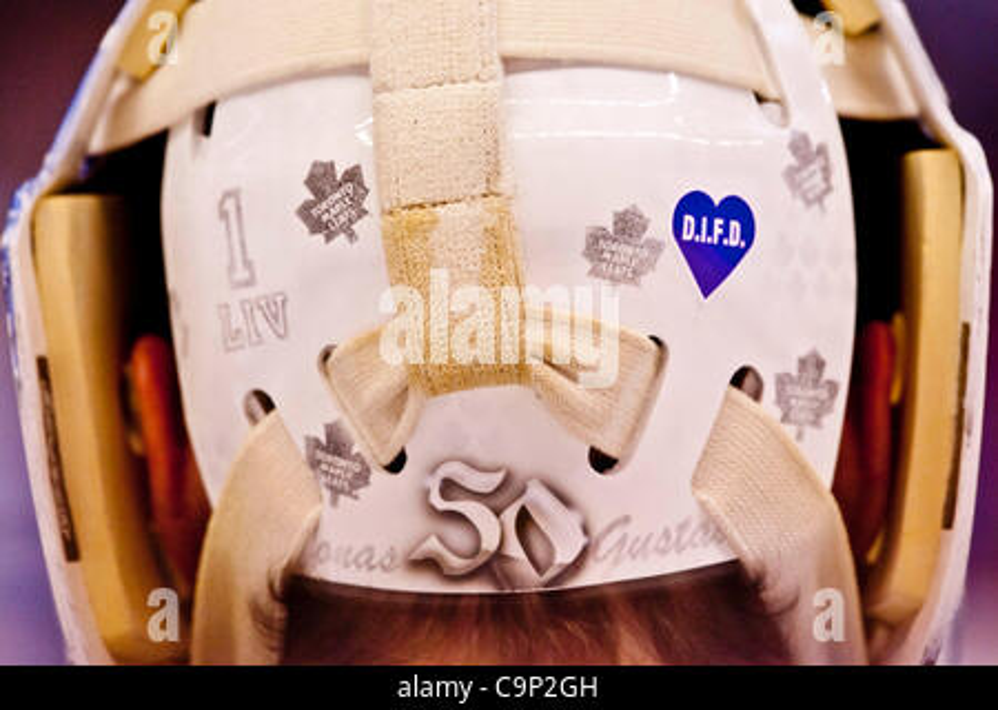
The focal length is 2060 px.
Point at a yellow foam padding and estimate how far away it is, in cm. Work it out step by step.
Position in the image: (923, 382)
Opposite edges: (901, 622), (941, 151)
Apparent size = sqrt((941 - 901)**2 + (622 - 151)**2) = 473 px
Physical size ~ 12.2 cm
Depth = focal length * physical size / apparent size = 2060 * 12.2 / 473 = 53.1 cm
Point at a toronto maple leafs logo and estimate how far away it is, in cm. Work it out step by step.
Position in the image: (806, 393)
Opposite edges: (797, 438), (815, 351)
Apparent size = sqrt((815 - 797)**2 + (438 - 351)**2) = 89 px
Physical size ~ 2.2 cm
Depth = focal length * physical size / apparent size = 2060 * 2.2 / 89 = 50.9 cm
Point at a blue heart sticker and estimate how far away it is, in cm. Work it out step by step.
Position in the image: (713, 236)
Opposite edges: (706, 194), (713, 291)
Apparent size = sqrt((713 - 706)**2 + (291 - 194)**2) = 97 px
Physical size ~ 2.4 cm
Depth = focal length * physical size / apparent size = 2060 * 2.4 / 97 = 51.0 cm
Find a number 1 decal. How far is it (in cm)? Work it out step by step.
Position in the image: (236, 240)
Opposite edges: (227, 191), (245, 287)
Apparent size = sqrt((245 - 227)**2 + (287 - 191)**2) = 98 px
Physical size ~ 2.4 cm
Depth = focal length * physical size / apparent size = 2060 * 2.4 / 98 = 50.4 cm
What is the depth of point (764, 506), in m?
0.517
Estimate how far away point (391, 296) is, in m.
0.495
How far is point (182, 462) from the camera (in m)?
0.550
